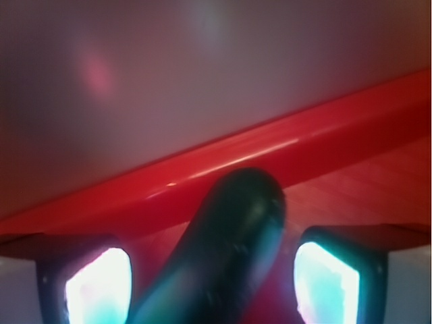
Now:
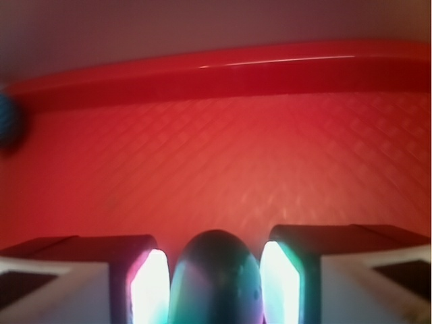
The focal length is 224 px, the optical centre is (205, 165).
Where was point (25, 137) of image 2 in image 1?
out of view
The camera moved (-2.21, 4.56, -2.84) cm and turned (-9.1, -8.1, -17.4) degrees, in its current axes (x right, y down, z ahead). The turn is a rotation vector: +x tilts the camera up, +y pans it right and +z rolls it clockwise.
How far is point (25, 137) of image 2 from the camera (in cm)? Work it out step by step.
Same point in image 1: out of view, so can't triangulate
Estimated depth ≈ 14.5 cm
